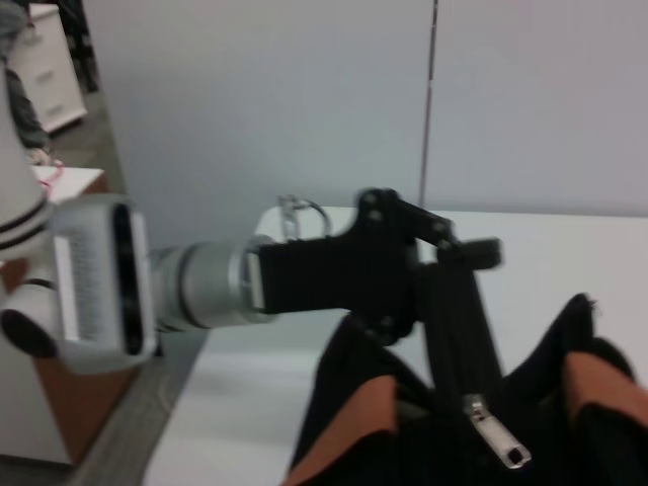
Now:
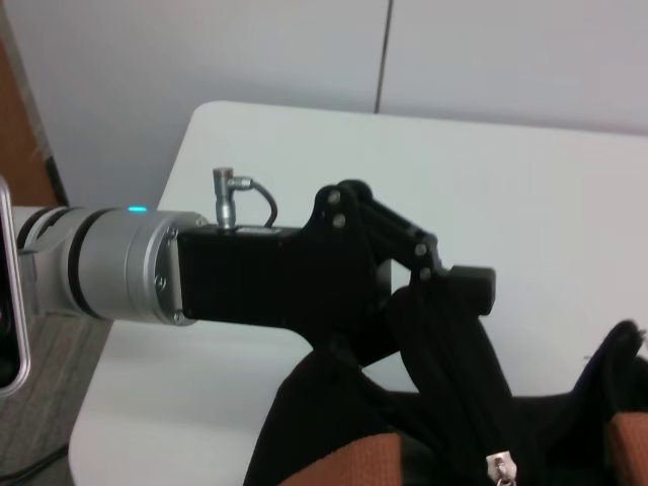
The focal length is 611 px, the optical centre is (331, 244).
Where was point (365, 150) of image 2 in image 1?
hidden
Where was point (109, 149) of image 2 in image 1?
hidden
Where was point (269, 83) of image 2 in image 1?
[328, 186]
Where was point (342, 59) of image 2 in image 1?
[389, 162]
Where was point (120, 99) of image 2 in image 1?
[204, 206]
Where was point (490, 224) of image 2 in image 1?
[524, 291]
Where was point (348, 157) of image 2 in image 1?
hidden
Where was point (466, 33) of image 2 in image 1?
[494, 135]
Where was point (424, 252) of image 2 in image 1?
moved
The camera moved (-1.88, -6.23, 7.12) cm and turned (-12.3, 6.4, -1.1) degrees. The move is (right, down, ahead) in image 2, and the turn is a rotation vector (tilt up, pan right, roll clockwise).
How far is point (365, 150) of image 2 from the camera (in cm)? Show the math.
In image 1: hidden, so can't triangulate
Depth ≈ 59.6 cm
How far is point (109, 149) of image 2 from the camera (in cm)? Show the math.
In image 1: hidden, so can't triangulate
Depth ≈ 75.0 cm
